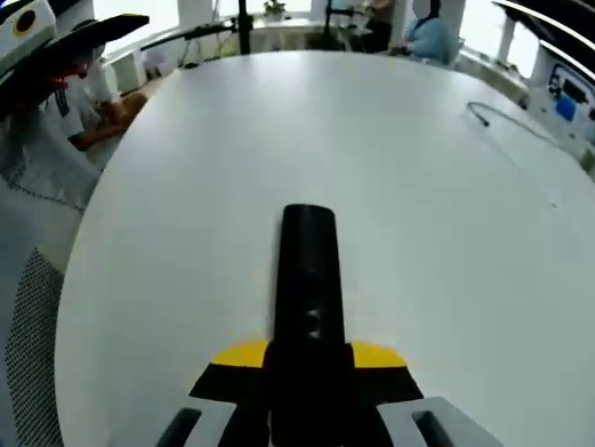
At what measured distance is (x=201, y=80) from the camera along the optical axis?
1.352 feet

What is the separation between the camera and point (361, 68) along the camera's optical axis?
1.557ft

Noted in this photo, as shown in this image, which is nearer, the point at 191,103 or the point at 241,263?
the point at 241,263

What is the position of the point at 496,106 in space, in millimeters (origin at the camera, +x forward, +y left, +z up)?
(447, -554, 333)

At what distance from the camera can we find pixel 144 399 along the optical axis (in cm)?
9.5

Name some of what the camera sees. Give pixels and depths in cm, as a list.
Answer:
- white table (465, 230): 17.6 cm
- black remote control (307, 274): 12.8 cm

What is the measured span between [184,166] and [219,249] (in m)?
0.116

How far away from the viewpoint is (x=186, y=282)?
0.485 ft

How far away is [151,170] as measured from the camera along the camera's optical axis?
0.734 ft

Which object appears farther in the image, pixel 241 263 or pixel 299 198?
pixel 299 198

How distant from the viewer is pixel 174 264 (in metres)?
0.156

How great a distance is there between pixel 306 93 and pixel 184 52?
3.978 metres

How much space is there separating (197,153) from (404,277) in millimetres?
231

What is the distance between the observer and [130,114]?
0.677 meters

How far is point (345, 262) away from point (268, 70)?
0.456 meters

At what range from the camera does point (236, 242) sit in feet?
0.553

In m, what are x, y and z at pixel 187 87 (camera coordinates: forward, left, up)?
(0.389, 0.220, 0.269)

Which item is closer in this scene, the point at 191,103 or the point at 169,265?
the point at 169,265
